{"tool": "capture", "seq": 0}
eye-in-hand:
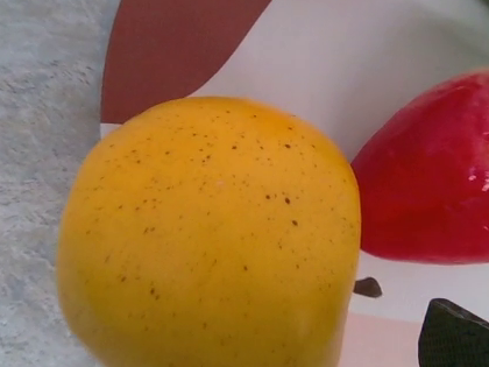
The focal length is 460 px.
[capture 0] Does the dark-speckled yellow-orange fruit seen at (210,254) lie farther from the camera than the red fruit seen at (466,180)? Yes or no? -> No
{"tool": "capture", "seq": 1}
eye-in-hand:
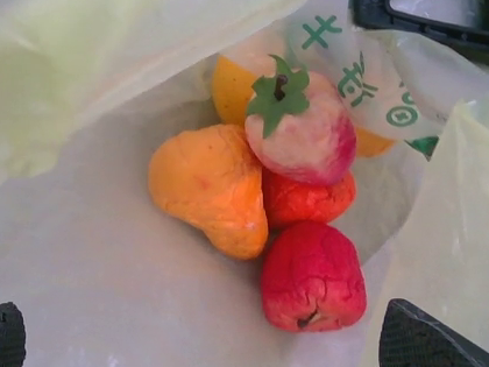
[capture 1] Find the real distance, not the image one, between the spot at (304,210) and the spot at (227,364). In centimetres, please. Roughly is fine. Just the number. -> 10
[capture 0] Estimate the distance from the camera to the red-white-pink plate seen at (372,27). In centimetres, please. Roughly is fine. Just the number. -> 18
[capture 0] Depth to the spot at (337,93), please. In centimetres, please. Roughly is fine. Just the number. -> 17
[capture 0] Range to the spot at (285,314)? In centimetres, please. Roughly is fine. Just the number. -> 9
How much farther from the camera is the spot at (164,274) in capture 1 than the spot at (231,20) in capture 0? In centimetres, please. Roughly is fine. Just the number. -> 10
